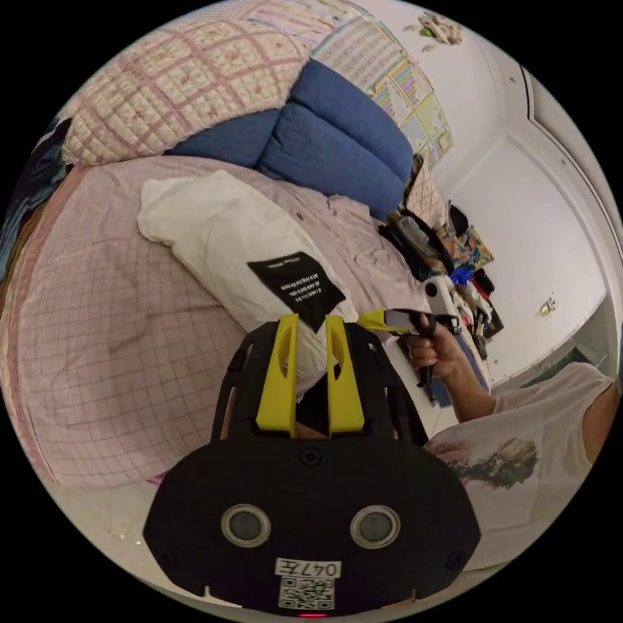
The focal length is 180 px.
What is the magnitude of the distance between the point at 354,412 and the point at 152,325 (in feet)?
1.131

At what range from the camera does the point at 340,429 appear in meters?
0.061

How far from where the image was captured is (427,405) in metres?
1.962

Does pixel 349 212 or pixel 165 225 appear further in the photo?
pixel 349 212

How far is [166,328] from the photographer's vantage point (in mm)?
255

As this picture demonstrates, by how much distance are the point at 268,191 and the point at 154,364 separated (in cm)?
81.9

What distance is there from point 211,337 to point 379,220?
5.696 ft

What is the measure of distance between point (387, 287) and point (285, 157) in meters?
0.872

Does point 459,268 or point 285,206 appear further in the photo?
point 459,268

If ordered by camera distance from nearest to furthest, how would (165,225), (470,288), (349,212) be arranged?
(165,225), (349,212), (470,288)

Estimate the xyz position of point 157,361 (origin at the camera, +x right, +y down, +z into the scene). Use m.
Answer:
(-0.254, 0.070, 0.223)

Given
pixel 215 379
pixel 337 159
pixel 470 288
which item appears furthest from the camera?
pixel 470 288

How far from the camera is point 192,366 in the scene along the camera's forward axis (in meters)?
0.255

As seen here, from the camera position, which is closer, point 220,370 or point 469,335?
point 220,370

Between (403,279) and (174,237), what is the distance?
1.130 m

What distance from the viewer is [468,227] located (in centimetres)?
232.9

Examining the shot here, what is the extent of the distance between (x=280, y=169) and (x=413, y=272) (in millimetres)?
1110

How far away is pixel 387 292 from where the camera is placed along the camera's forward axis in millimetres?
818

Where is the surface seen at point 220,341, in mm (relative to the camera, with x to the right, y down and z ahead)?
(-169, 41, 302)

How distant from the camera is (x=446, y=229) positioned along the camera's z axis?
233.6 cm

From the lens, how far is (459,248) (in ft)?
7.448

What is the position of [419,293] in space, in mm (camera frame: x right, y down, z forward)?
(693, -164, 1085)

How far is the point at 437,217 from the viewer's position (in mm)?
2239
